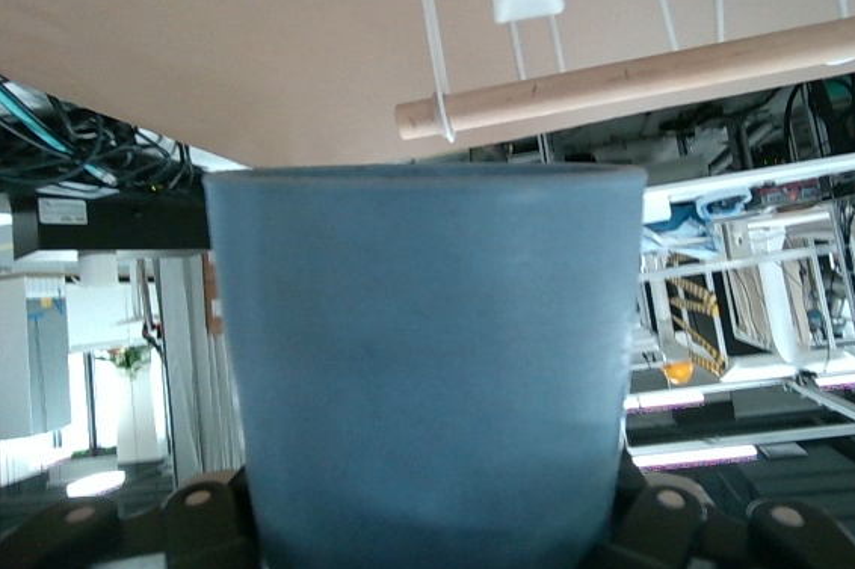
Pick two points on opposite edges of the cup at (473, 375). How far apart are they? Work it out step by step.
Actual size ≈ 6.6 cm
Opposite edges: (234, 375), (629, 375)
Apparent size = 629 - 234 = 395 px
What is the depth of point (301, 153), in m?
0.838
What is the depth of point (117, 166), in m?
0.681
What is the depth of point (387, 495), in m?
0.086
